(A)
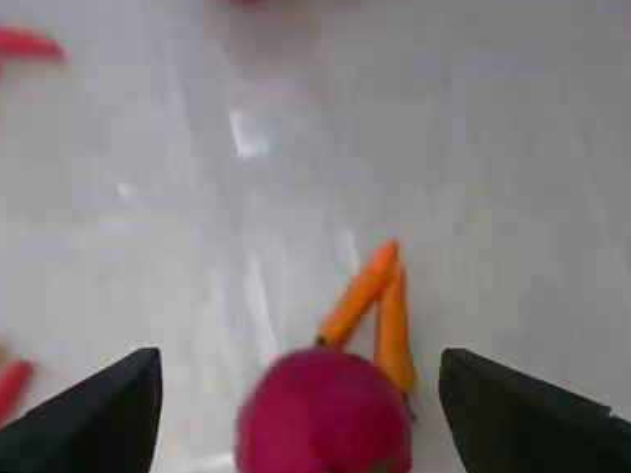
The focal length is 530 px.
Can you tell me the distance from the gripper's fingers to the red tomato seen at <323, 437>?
7.3 centimeters

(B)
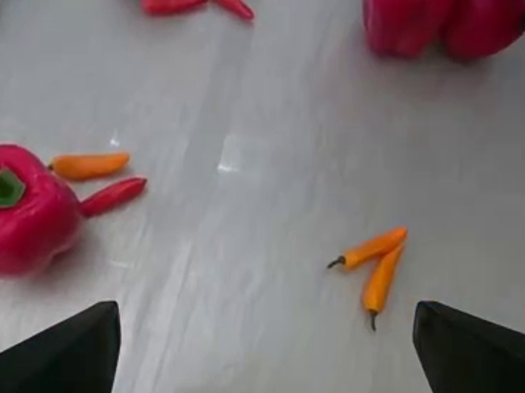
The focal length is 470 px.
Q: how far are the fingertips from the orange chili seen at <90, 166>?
26.5 centimeters

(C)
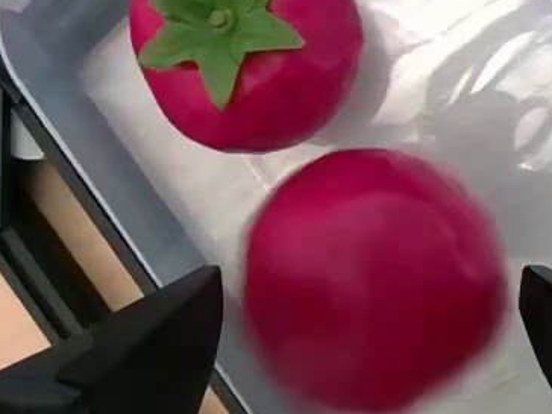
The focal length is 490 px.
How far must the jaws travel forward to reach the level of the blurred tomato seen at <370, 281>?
1.1 centimeters

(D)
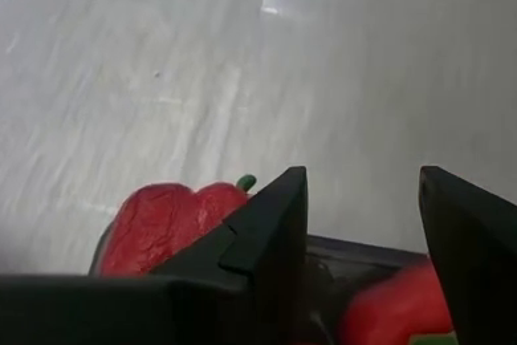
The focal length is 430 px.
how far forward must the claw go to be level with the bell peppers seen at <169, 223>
2.8 centimeters

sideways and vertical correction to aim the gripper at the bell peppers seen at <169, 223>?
left by 6.3 centimeters, down by 2.8 centimeters

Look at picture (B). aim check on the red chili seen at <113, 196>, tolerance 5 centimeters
no

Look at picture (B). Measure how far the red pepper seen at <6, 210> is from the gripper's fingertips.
20.0 centimeters

